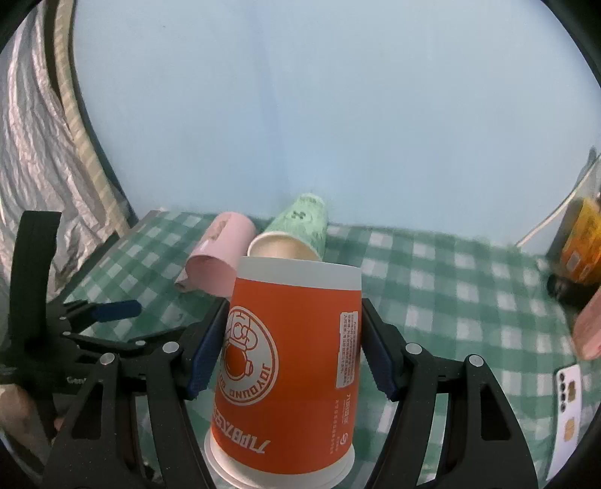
Looking at the surface at (101, 196) and the surface at (395, 113), the camera sits closer to the surface at (395, 113).
In this image, the surface at (189, 200) is behind the surface at (315, 419) by roughly 0.388m.
The surface at (189, 213) is at a depth of 0.458m.
The photo places the surface at (380, 290) at a depth of 0.261m.
The distance from the camera to the surface at (280, 48) is 0.219m.
The distance separating the surface at (189, 200) and the surface at (189, 213) is roughly 0.029m.
